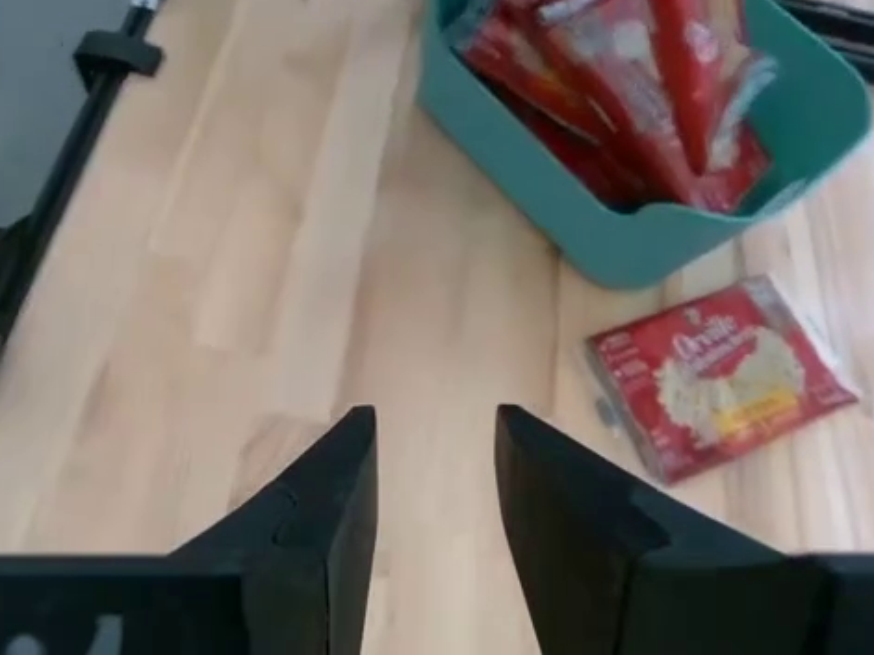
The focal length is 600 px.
is the teal basket at pixel [626, 249] right of my fingertips? Format: JSON
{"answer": true}

In the image, to move the teal basket at pixel [626, 249] to the packet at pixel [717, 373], is the direction down or up? Format: JSON
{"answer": "down"}

Say the packet slides left. Does it end up farther from the gripper? Format: JSON
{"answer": false}

